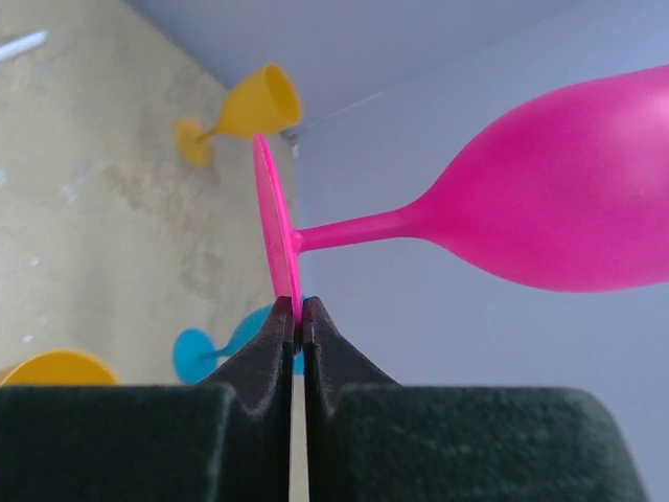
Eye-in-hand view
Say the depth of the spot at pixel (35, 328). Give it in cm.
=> It's roughly 38.6 centimetres from the lens.
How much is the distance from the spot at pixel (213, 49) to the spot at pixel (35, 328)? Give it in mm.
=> 552 millimetres or so.
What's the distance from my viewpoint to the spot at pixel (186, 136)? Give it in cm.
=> Somewhere near 64.4 centimetres.
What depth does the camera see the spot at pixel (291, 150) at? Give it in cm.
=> I'd estimate 95.2 centimetres.
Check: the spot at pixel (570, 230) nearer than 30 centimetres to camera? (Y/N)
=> Y
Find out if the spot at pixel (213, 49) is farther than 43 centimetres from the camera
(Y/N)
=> Y
